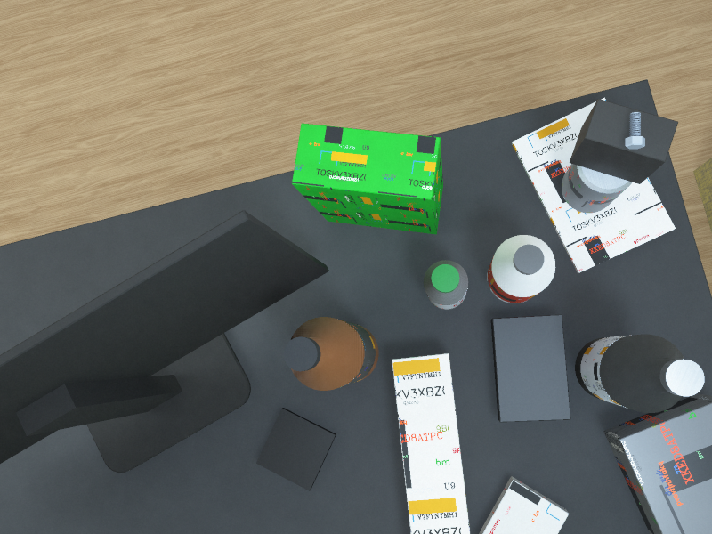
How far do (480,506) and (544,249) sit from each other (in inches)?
13.26

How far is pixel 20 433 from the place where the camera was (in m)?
0.784

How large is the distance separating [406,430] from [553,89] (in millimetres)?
1224

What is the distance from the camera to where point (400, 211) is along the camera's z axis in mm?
800

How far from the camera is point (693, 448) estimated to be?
2.546 ft

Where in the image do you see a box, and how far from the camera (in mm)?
(370, 177), 723 mm

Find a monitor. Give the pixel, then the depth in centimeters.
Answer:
[146, 338], 68.7 centimeters

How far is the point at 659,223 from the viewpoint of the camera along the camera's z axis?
881mm

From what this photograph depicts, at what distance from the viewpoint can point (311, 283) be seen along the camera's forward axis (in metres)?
0.941

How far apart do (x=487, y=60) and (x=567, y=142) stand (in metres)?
0.987

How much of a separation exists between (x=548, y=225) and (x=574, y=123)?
0.440ft

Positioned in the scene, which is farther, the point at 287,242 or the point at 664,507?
the point at 664,507

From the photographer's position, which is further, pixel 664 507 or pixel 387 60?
pixel 387 60

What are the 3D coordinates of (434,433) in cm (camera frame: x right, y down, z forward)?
(9.2, 19.4, 83.3)

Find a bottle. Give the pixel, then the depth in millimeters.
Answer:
[331, 353], 689 millimeters

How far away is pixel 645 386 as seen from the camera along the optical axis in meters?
0.650

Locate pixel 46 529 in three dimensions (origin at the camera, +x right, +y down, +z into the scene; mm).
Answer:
(-410, 349, 950)

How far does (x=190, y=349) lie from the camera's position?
0.849 m

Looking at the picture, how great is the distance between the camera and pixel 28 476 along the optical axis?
962mm
